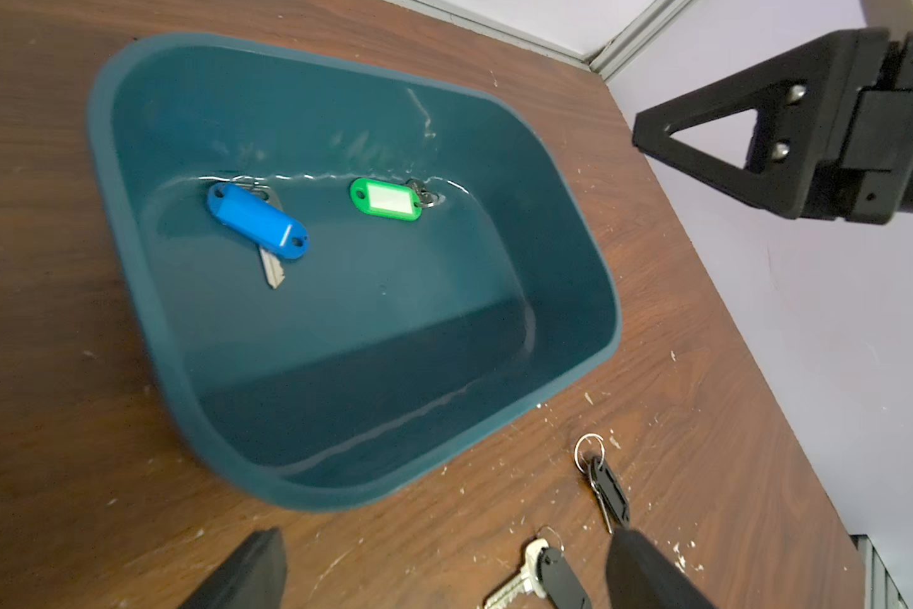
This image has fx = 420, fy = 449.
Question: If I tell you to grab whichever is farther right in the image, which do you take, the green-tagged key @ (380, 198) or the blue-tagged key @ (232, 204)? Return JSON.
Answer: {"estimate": "the green-tagged key"}

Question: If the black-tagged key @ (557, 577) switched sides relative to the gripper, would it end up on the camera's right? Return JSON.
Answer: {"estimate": "no"}

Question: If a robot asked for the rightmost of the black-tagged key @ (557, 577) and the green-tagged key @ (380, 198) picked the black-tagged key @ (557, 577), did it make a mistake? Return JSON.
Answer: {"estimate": "no"}

